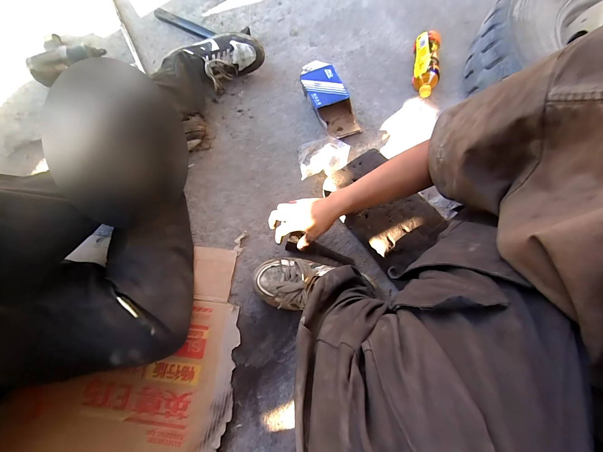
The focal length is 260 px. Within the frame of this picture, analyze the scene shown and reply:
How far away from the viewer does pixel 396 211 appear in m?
0.53

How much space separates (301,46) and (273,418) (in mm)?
975

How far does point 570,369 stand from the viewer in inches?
6.86

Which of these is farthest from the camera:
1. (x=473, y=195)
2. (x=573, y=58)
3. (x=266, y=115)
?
(x=266, y=115)

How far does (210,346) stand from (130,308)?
17.7 cm

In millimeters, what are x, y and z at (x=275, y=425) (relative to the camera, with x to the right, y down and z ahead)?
(-49, 387, 501)

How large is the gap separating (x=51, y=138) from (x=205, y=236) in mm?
508

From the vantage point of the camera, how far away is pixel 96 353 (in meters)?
0.43

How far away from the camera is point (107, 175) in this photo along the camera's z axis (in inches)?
20.12

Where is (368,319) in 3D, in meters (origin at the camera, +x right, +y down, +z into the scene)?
(0.058, 0.081, 0.225)

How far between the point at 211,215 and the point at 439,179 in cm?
50.3

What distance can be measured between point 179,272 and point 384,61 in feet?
2.63

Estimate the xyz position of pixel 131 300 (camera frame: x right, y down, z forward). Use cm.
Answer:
(-29.8, 13.1, 45.5)

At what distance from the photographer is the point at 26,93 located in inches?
29.60

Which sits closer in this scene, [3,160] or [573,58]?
[573,58]

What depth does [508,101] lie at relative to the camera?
25.8cm

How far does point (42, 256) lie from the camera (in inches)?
17.32

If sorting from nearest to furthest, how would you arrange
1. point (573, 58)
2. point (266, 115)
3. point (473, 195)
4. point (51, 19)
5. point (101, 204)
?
point (573, 58) < point (473, 195) < point (101, 204) < point (266, 115) < point (51, 19)

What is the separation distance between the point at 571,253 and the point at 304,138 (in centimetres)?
61.7

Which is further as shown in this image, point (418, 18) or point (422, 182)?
point (418, 18)

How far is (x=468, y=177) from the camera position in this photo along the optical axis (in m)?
0.31

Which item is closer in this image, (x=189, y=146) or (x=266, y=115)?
(x=189, y=146)

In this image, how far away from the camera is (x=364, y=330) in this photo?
20.7 cm
